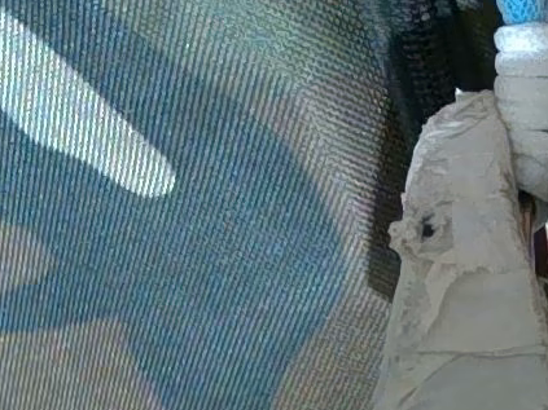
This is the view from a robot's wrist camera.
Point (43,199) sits 17.1 centimeters from the camera.
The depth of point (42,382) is 20.1 centimeters.
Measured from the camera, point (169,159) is 15.3 centimeters away.
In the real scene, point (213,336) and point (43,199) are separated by 4.1 centimeters, point to point.
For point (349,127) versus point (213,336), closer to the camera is point (349,127).
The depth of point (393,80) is 12.6 centimeters.
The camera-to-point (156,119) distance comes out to 15.0 centimeters.
